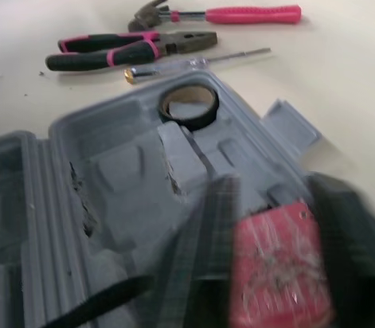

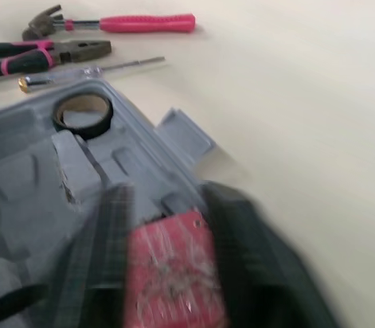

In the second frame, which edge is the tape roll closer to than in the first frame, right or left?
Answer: Left
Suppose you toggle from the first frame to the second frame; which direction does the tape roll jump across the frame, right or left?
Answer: Left
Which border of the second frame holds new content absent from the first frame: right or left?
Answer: Right
